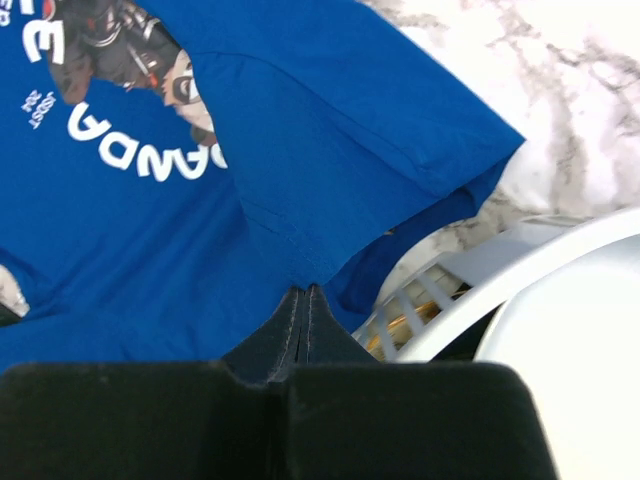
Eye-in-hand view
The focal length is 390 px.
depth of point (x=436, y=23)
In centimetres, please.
30.8
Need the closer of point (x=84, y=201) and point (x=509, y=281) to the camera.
point (x=509, y=281)
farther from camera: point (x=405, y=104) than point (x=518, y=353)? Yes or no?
yes
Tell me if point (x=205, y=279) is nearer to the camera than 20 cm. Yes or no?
no
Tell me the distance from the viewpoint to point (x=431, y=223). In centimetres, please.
33.1
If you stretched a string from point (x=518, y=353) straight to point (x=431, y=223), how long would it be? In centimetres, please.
13.0
